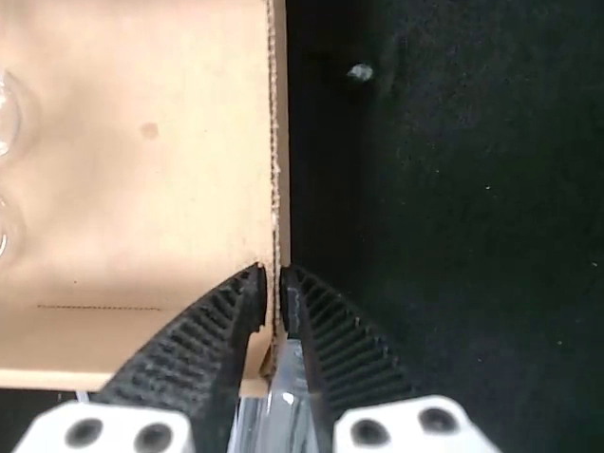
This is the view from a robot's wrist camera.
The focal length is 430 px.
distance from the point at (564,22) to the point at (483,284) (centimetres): 9
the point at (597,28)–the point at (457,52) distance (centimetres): 5
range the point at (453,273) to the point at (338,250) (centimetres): 4
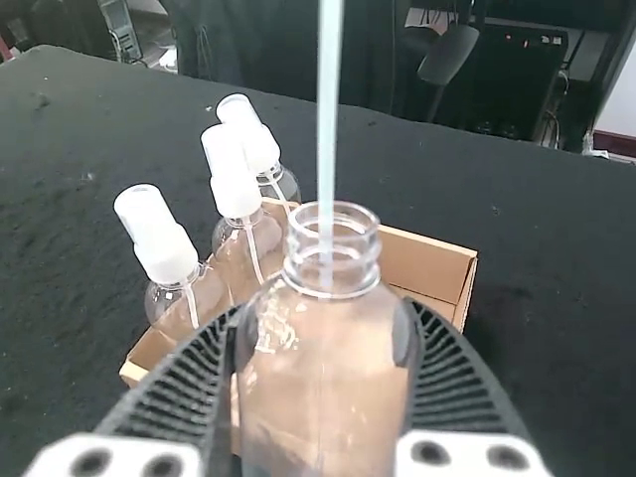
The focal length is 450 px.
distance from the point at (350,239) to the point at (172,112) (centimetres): 40
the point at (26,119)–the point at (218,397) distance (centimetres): 48
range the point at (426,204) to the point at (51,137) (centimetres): 35
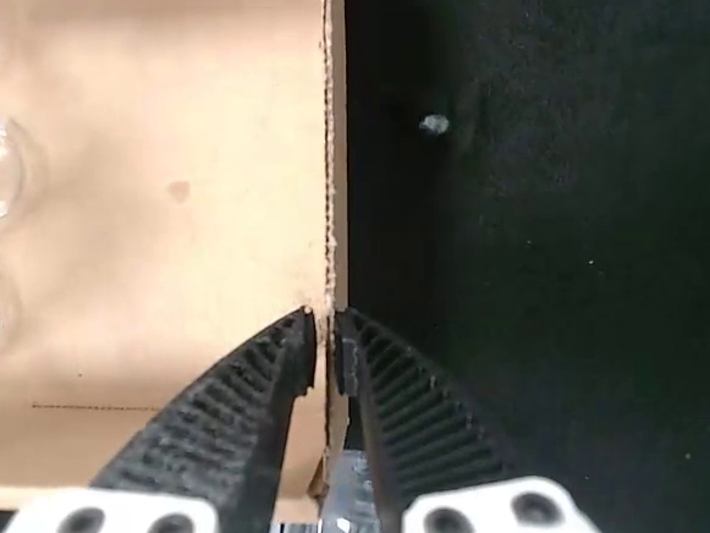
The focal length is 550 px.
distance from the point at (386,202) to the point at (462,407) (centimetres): 8
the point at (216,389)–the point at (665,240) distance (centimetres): 13
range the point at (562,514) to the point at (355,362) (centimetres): 5
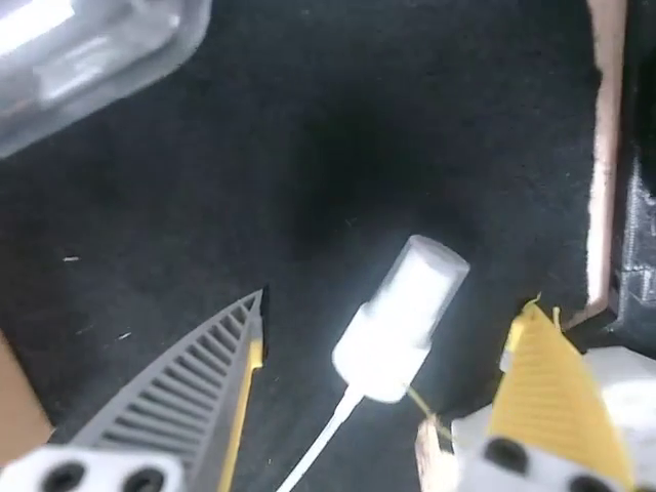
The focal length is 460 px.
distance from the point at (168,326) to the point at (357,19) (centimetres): 11
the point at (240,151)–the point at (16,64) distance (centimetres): 7
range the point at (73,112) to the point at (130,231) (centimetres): 4
